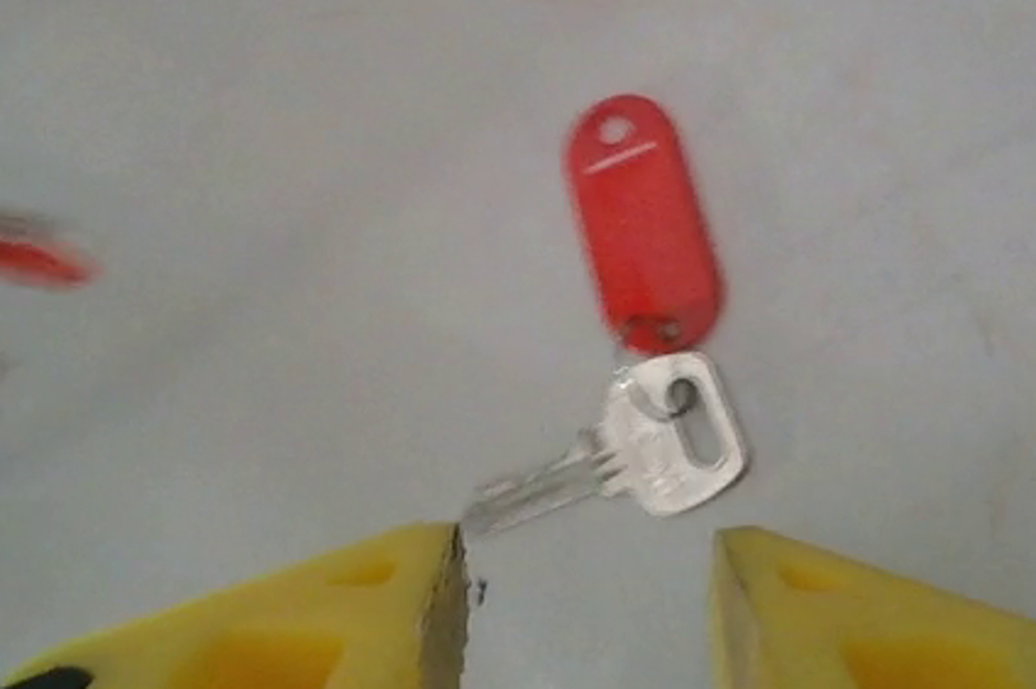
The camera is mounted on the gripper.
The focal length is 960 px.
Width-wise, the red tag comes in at 0.022 metres.
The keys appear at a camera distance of 0.159 metres.
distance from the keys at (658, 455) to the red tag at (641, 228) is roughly 0.039 metres
